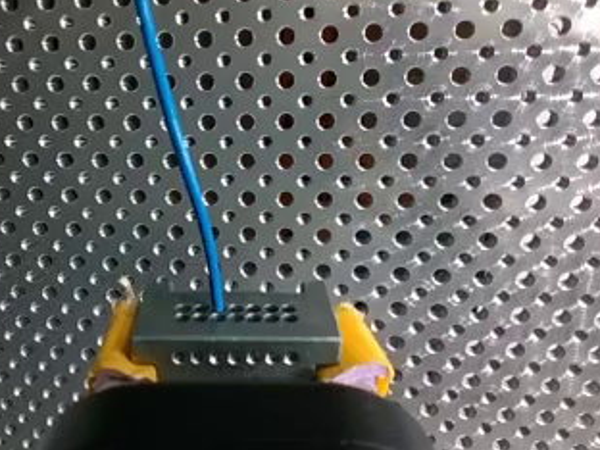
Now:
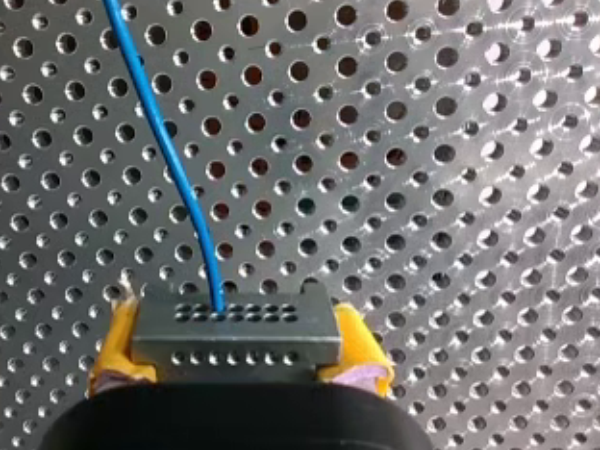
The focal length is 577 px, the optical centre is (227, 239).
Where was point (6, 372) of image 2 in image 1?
[79, 360]
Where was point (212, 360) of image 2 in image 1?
moved
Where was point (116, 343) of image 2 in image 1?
on the gripper
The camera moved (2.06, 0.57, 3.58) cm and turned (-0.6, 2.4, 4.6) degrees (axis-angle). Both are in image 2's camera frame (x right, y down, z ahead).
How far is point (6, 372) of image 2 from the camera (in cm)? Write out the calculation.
In image 1: (79, 360)
Lens distortion: small
Corrected for the turn = (79, 360) rotated by (0.6, -2.4, -4.6) degrees = (63, 368)
Shift in x = 63 - 6 = 57 px
Pixels from centre = 63 - 227 = -164 px
Depth = (focal length × move right - pixels from centre × move ahead) / shift = (577 × 2.06 - (-164) × 3.58) / 57 = (1188.62 - (-587.12)) / 57 = 1775.74 / 57 = 31.2 cm
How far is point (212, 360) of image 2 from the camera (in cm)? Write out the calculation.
In image 1: it moved, so can't triangulate
Estimated depth ≈ 11.1 cm
